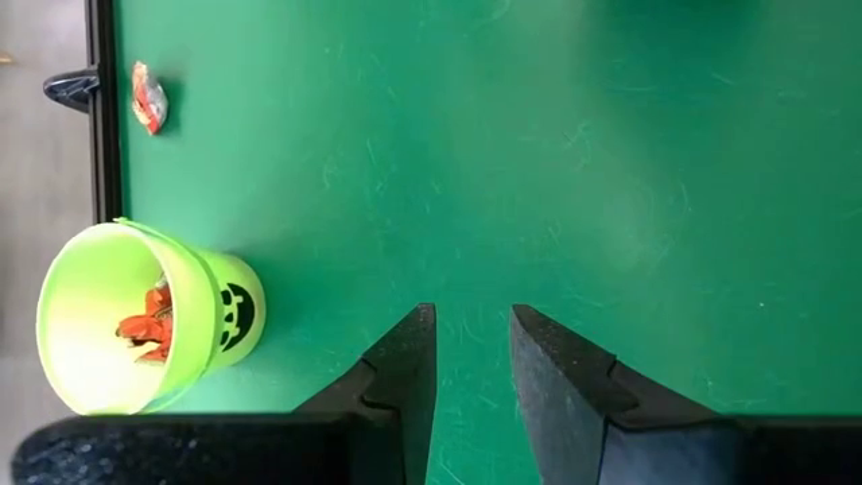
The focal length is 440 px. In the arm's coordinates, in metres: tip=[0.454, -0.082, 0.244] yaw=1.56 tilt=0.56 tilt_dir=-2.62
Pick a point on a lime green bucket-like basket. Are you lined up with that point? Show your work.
Lime green bucket-like basket: pixel (109, 264)
Where the gripper would land: (544, 311)
Offset right in the picture ≈ -0.356 m
Offset up in the picture ≈ 0.038 m
Picture right, in the arm's axes = (cos(yaw), sin(yaw)) = (cos(1.56), sin(1.56)) = (0.011, 1.000)
Picture up, in the arm's axes = (-sin(yaw), cos(yaw)) = (-1.000, 0.011)
Move = offset right × picture right + offset up × picture up = -0.356 × (0.011, 1.000) + 0.038 × (-1.000, 0.011) = (-0.042, -0.356) m
Goal = tip + move = (0.454, -0.082) + (-0.042, -0.356) = (0.412, -0.438) m
Distance to move = √((-0.042)² + (-0.356)²) = 0.358 m
Lined up (within 0.02 m)? 0.358 ≥ 0.02, so no
